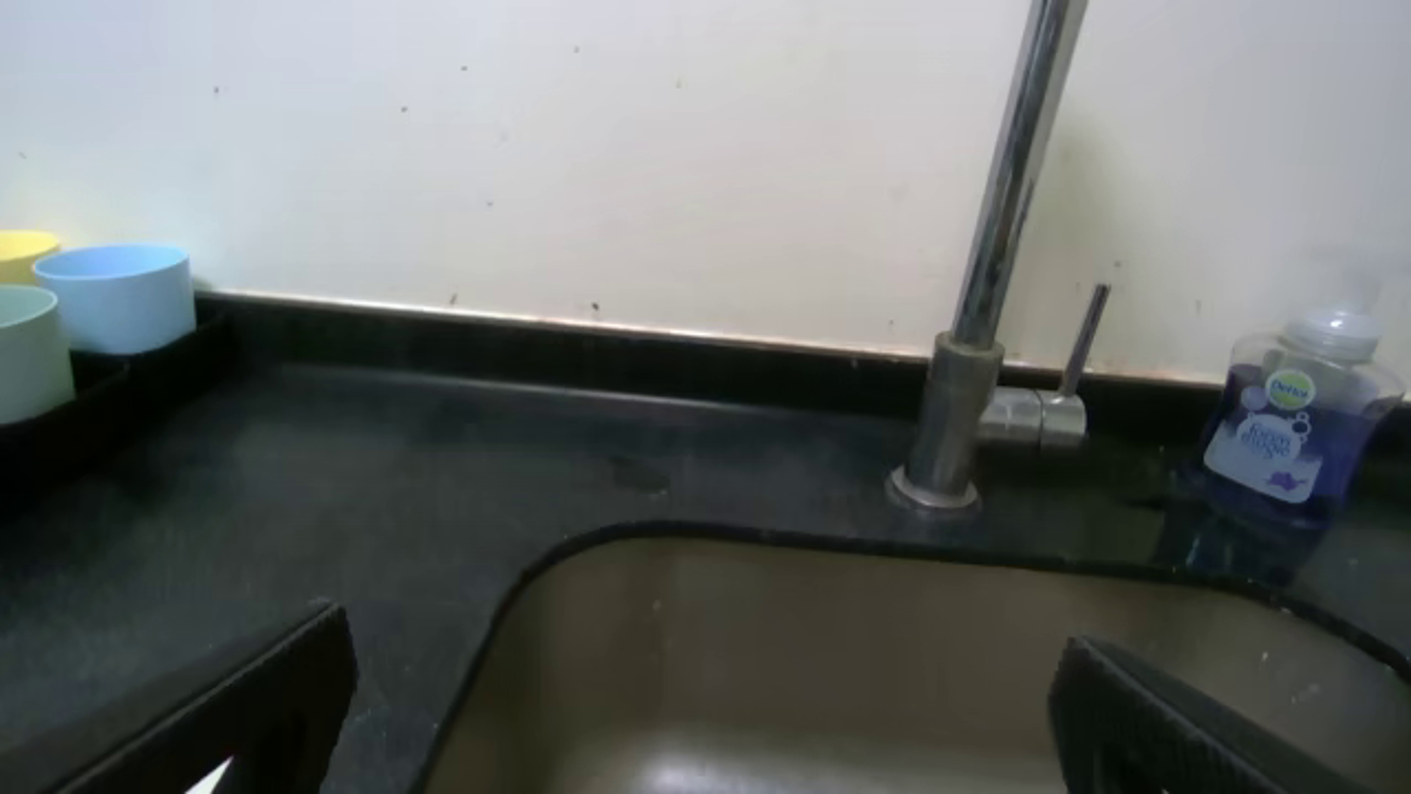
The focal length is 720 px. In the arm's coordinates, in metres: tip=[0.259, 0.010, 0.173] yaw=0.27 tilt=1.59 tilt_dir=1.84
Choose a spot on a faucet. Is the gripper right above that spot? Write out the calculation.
Faucet: pixel (993, 290)
Spot straight below the gripper: below the image
Error right in the image ≈ 0.147 m
Error up in the image ≈ 0.289 m
Image right, in the arm's axes = (cos(yaw), sin(yaw)) = (cos(0.27), sin(0.27)) = (0.964, 0.267)
Image up, in the arm's axes = (-sin(yaw), cos(yaw)) = (-0.267, 0.964)
Move = error right × image right + error up × image up = 0.147 × (0.964, 0.267) + 0.289 × (-0.267, 0.964) = (0.065, 0.318) m
New position = tip + move = (0.259, 0.010) + (0.065, 0.318) = (0.324, 0.328) m
Distance to move = √(0.065² + 0.318²) = 0.325 m
Lined up (within 0.02 m)? 0.325 ≥ 0.02, so no
